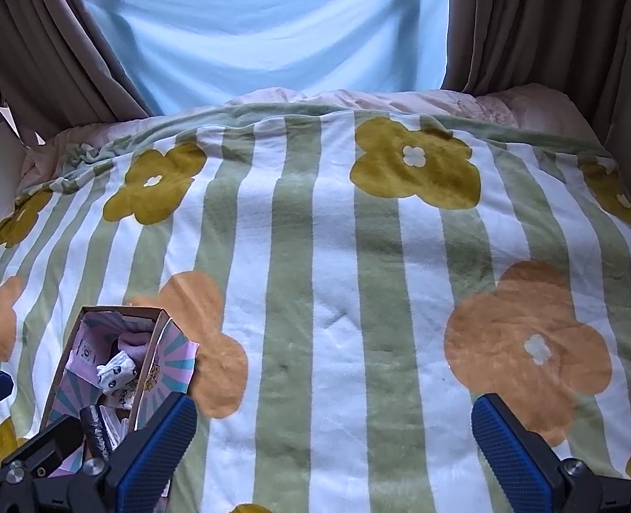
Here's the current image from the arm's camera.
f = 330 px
Input: Need depth of the point at [537, 77] from the camera. Answer in a sentence.
Output: The estimated depth of the point at [537, 77] from the camera is 693 millimetres.
Input: How far from the camera would you say the point at [430, 307] is? Answer in a sentence.
Output: The point at [430, 307] lies at roughly 446 millimetres from the camera.
Input: What's the distance to the point at [535, 409] from the camera position? Answer in a sentence.
Output: The point at [535, 409] lies at roughly 322 millimetres from the camera.
Input: Quick one: depth of the point at [584, 435]? Tell me briefly.
Output: The scene depth at the point at [584, 435] is 276 millimetres.
Input: distance from camera to the point at [309, 290]? Answer in a sentence.
Output: The distance between the lens and the point at [309, 290] is 492 millimetres.
Input: I want to know how far the point at [430, 307] is from the point at [584, 435]. Answer in a sentence.
Output: The estimated distance from the point at [584, 435] to the point at [430, 307] is 304 millimetres.
